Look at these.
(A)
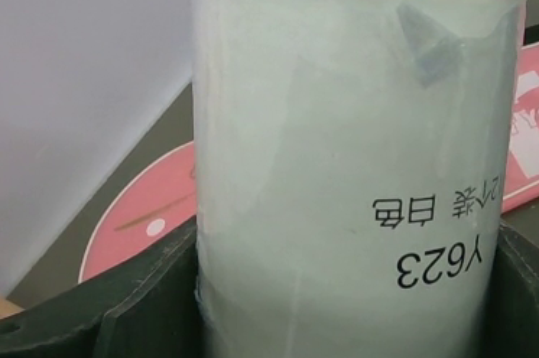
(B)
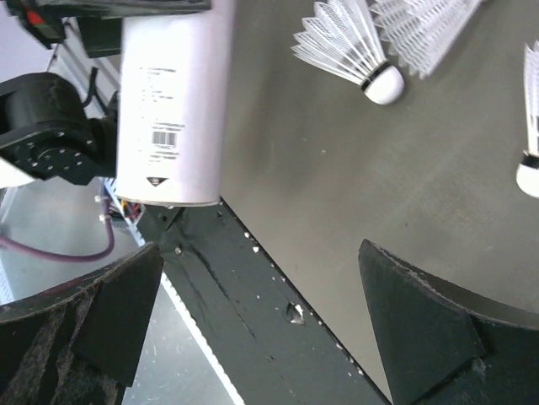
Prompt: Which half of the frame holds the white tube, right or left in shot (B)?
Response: left

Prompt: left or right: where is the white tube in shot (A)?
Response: right

